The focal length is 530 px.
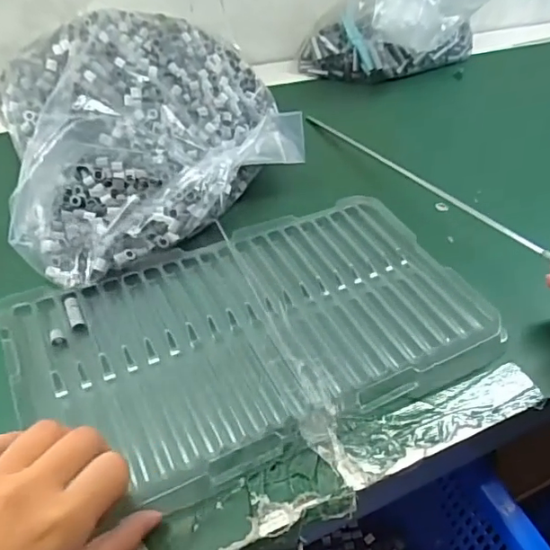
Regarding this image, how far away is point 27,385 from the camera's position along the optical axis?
0.357 meters

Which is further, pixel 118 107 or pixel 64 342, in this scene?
pixel 118 107

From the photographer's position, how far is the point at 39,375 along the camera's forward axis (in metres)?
0.364

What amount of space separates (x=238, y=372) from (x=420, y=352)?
125mm

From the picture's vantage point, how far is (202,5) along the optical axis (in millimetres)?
672

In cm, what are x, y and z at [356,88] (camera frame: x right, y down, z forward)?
(10.8, -23.2, 69.9)

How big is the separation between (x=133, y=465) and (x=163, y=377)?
6.6 centimetres

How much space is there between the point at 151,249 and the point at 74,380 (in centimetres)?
12.4

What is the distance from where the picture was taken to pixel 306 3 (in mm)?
724

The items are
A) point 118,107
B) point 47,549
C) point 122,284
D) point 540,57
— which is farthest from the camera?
point 540,57

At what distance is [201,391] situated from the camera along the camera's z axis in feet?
1.159

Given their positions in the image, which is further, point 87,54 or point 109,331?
point 87,54

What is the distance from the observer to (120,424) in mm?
337

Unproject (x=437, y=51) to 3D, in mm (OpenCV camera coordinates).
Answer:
(214, -285, 702)

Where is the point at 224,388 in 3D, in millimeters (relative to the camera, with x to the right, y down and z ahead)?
(-31, 76, 352)

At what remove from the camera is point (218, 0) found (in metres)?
0.676

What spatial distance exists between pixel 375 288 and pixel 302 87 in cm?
38.5

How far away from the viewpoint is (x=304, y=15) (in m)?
0.733

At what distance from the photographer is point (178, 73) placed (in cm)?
53.4

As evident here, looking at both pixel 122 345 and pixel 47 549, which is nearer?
pixel 47 549

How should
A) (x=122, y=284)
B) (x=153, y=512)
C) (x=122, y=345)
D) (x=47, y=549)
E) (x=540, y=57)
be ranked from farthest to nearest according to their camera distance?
(x=540, y=57)
(x=122, y=284)
(x=122, y=345)
(x=153, y=512)
(x=47, y=549)

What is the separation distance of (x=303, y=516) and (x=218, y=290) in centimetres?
18.4

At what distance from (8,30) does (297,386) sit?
0.507 metres
